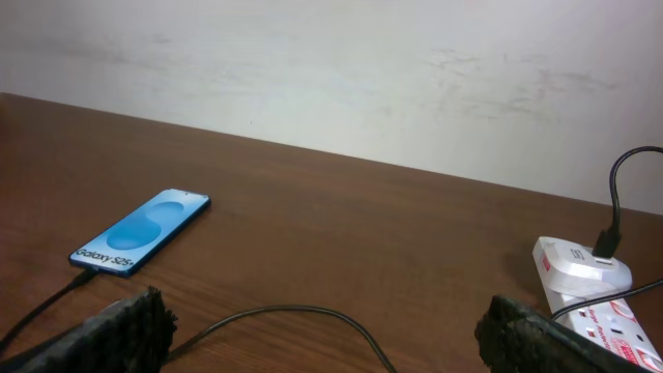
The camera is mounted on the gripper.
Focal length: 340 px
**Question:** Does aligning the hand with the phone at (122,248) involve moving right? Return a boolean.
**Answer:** false

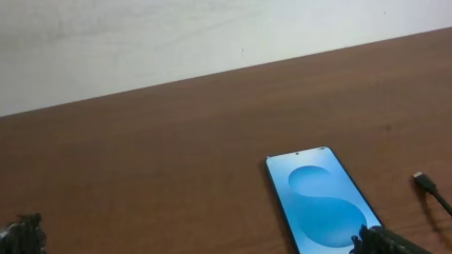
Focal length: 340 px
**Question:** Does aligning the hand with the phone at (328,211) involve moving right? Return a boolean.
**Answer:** true

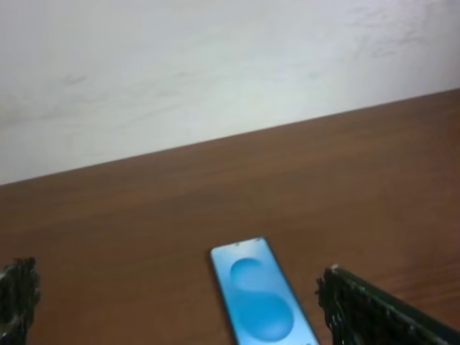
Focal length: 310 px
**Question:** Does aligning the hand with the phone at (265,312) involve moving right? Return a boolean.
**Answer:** true

